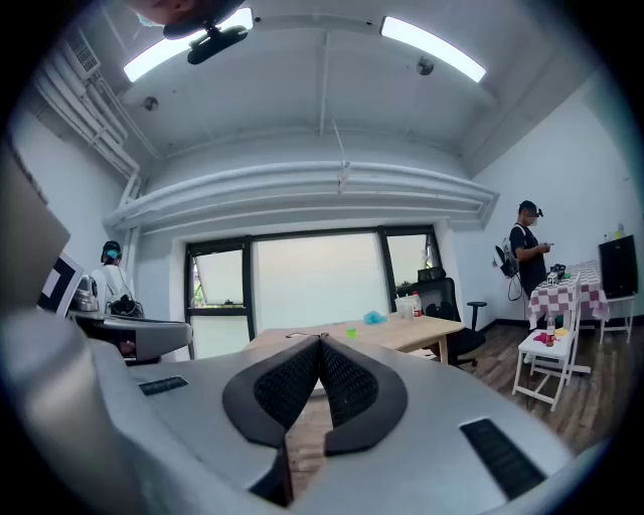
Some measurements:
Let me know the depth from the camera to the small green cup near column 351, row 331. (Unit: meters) 0.86 m
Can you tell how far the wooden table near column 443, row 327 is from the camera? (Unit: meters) 0.74 m
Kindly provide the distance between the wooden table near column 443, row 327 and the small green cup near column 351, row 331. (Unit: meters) 0.58 m
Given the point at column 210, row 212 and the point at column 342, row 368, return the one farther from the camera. the point at column 210, row 212
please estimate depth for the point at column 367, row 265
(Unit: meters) 1.84 m
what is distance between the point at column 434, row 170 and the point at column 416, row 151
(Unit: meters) 0.40 m
